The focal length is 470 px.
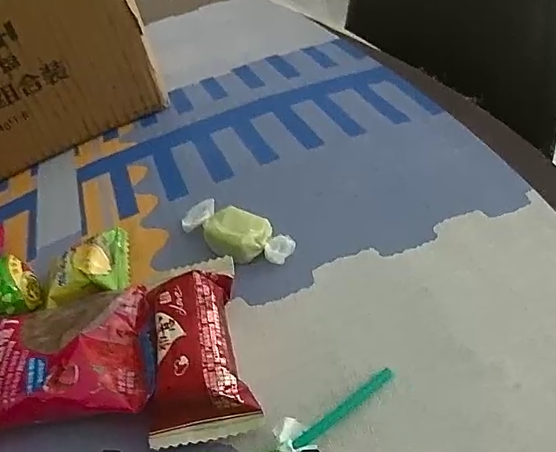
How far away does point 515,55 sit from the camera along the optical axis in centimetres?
53.9

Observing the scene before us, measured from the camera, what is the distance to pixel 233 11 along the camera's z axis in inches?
16.35

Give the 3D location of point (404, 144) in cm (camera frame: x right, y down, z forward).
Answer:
(6.2, -4.1, 22.3)

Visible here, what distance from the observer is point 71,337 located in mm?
145

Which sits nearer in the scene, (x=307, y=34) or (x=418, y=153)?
(x=418, y=153)

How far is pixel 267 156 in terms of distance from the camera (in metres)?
0.228

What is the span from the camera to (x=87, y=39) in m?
0.231

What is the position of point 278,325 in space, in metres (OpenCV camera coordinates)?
(0.000, 0.034, 0.157)

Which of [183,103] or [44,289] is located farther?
[183,103]

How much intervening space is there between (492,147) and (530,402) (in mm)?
130

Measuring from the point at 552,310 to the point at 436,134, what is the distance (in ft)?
0.360

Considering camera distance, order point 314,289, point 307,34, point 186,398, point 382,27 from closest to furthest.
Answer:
point 186,398 < point 314,289 < point 307,34 < point 382,27

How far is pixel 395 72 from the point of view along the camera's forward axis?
0.912 feet

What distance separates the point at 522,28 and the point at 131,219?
0.554m

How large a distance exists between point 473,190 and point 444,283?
0.056 m

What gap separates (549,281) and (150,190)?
18.0 cm

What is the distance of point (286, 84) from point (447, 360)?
0.197 metres

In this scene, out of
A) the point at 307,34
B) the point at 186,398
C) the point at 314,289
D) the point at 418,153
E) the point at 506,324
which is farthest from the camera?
the point at 307,34

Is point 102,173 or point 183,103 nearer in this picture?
point 102,173

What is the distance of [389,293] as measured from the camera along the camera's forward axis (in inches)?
6.35

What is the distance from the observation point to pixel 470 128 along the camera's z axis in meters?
0.227

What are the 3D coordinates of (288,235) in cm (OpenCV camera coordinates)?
(0.4, 0.4, 18.8)

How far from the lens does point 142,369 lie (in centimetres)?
13.7
